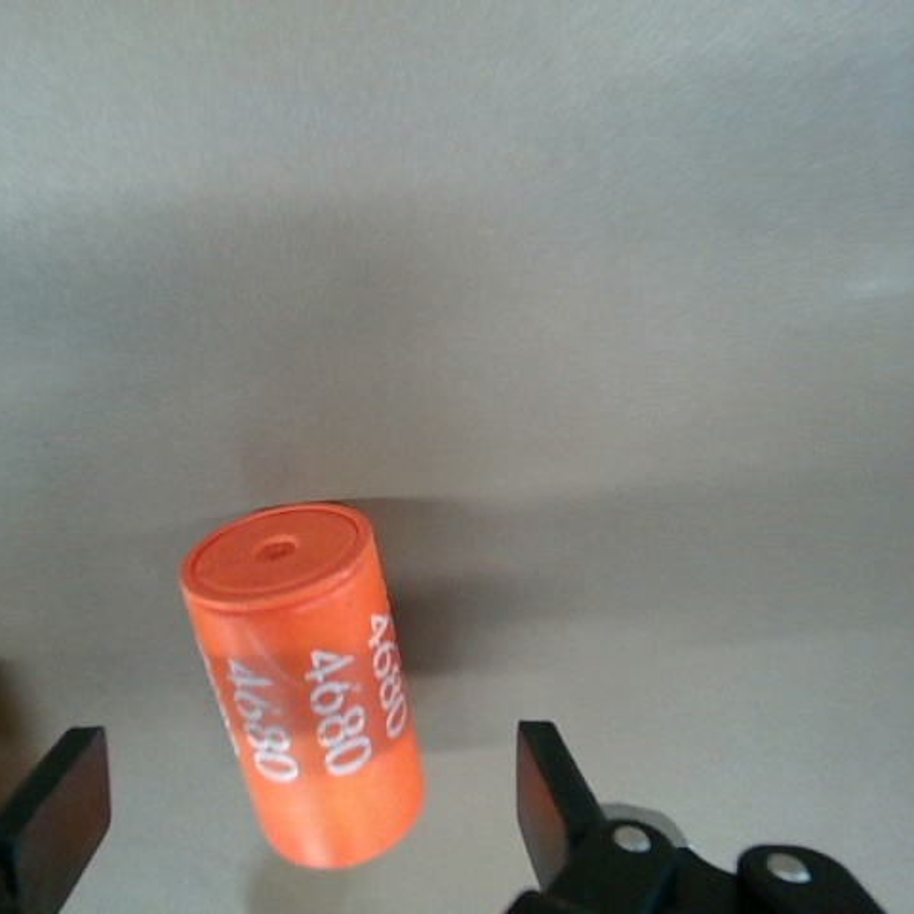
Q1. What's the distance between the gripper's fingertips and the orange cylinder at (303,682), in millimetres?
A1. 14

